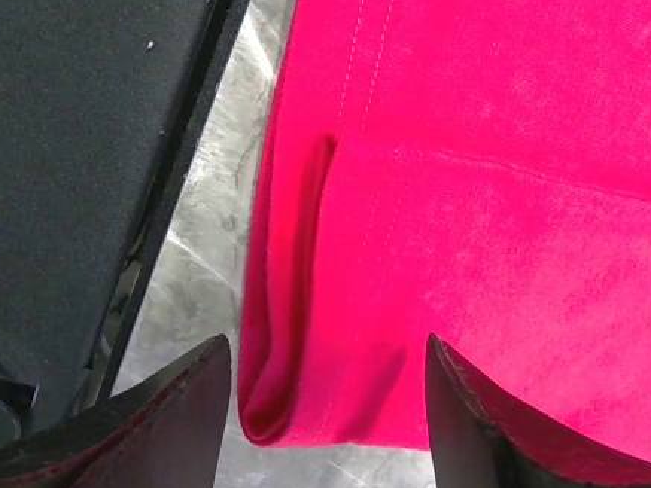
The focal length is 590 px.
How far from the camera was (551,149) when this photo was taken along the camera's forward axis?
15.5 centimetres

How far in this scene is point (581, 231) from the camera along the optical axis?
16.2 centimetres

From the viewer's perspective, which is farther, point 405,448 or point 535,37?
point 405,448

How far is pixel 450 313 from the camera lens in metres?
0.165

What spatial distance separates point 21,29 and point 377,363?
0.119 m

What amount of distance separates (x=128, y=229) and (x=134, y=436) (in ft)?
0.236

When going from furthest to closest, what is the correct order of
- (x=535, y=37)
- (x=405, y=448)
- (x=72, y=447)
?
1. (x=405, y=448)
2. (x=535, y=37)
3. (x=72, y=447)

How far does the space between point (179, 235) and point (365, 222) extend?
0.047 meters

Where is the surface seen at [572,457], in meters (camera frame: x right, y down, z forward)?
(0.032, 0.027, 0.072)

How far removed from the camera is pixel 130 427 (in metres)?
0.088

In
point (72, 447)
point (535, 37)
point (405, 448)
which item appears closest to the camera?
point (72, 447)

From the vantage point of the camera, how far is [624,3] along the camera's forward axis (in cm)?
14.5

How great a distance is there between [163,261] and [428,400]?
75 mm

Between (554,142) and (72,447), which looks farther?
(554,142)

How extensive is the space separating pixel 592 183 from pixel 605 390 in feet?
0.235

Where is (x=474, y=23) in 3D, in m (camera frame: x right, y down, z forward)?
(0.036, -0.053, 0.141)

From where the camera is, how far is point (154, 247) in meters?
0.149

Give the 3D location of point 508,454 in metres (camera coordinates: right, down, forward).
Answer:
(0.024, 0.028, 0.075)

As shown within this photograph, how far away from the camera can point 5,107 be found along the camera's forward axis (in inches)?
5.18

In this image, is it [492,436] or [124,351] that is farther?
[124,351]

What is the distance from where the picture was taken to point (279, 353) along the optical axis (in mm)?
160

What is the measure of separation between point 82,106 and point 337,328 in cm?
8.3

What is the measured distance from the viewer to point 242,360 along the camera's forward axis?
0.162 metres
